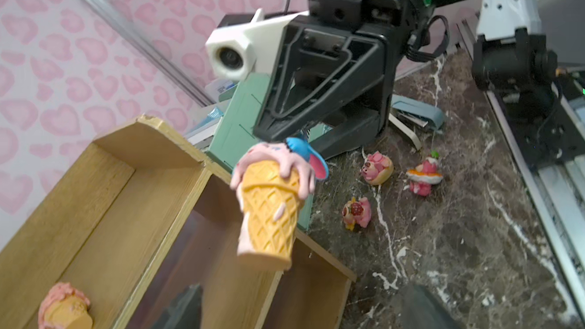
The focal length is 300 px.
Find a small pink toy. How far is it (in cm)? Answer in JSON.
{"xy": [377, 170], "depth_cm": 57.1}
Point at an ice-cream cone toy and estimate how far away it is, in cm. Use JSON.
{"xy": [63, 311], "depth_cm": 27.3}
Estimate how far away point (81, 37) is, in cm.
74.6
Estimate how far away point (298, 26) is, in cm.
18.4
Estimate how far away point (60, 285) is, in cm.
30.3
